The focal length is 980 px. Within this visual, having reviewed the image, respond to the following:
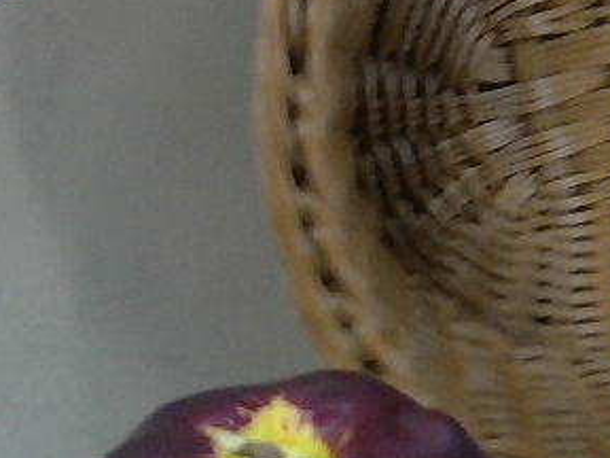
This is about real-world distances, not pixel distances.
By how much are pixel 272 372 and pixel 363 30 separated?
0.11 meters

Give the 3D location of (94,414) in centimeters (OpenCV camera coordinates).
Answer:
(-6.5, 5.7, 29.9)

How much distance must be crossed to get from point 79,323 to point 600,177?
16.7 centimetres

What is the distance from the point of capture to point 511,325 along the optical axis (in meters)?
0.32

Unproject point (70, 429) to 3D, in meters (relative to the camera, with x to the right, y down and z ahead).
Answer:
(-0.072, 0.062, 0.298)

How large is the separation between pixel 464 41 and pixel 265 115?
0.09 metres

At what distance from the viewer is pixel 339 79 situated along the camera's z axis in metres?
0.26

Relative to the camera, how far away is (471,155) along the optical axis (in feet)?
1.00

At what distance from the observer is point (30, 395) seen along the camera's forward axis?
29.4 centimetres

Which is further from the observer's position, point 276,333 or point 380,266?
point 276,333

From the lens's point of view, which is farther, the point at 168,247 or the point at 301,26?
the point at 168,247

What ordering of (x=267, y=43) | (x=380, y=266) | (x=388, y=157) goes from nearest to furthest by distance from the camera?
1. (x=267, y=43)
2. (x=380, y=266)
3. (x=388, y=157)

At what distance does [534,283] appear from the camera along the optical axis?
31.5cm

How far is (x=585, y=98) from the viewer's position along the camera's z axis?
1.017 ft

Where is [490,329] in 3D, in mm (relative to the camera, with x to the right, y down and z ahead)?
(57, 31, 311)

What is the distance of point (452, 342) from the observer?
0.30m

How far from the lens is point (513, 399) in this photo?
0.29 meters

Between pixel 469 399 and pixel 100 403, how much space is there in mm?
110

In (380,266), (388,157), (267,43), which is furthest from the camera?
(388,157)

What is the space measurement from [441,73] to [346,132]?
44 mm

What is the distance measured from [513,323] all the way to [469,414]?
52mm

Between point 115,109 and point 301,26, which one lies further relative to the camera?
point 115,109

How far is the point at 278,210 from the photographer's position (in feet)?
0.78
